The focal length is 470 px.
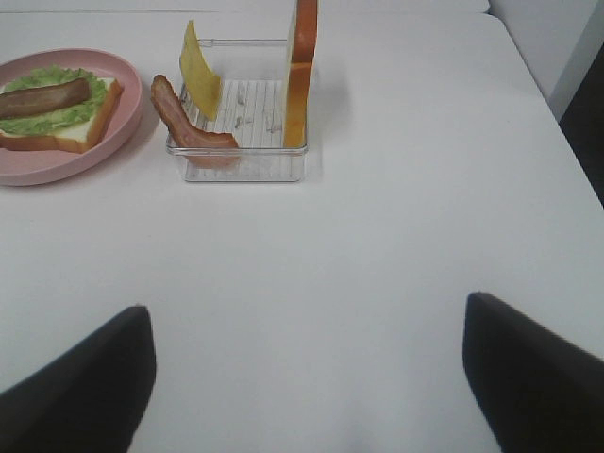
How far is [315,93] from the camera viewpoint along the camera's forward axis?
1.870 feet

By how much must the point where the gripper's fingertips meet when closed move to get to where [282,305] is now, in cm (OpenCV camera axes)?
(-1.6, 4.8, 26.8)

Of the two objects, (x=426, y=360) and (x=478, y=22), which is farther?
(x=478, y=22)

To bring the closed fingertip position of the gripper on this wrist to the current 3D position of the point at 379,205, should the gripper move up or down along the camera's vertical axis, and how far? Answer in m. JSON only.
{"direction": "up", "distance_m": 0.035}

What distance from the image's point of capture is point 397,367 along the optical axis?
354mm

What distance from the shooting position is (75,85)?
1.706ft

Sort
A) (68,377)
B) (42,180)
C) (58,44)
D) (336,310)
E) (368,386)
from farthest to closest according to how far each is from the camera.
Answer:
(58,44) > (42,180) > (336,310) > (368,386) > (68,377)

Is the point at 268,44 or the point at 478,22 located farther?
the point at 478,22

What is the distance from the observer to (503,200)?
1.514 feet

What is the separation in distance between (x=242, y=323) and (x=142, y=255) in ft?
0.377

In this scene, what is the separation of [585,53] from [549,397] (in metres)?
0.541

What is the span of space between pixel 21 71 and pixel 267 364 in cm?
46.5

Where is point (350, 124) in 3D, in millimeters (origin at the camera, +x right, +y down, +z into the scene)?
(55, -96, 535)

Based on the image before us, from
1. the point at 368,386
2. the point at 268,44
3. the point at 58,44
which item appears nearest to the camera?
the point at 368,386

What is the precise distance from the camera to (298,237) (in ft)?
1.423

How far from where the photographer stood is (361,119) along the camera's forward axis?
1.776ft

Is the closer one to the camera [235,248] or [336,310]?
[336,310]

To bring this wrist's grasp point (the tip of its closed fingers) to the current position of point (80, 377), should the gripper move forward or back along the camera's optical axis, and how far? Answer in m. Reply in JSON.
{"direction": "back", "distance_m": 0.036}

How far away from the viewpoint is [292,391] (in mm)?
343

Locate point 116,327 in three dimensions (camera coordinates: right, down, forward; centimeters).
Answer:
(-4.0, 2.6, 10.2)

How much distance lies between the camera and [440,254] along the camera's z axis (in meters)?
0.421

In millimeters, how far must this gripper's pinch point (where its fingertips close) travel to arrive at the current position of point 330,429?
239

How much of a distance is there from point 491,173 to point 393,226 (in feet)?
0.423

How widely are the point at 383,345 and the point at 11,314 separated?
11.76 inches

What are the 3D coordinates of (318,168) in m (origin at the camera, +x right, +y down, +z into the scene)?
(0.017, -0.042, 0.491)

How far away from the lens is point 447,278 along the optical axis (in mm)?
404
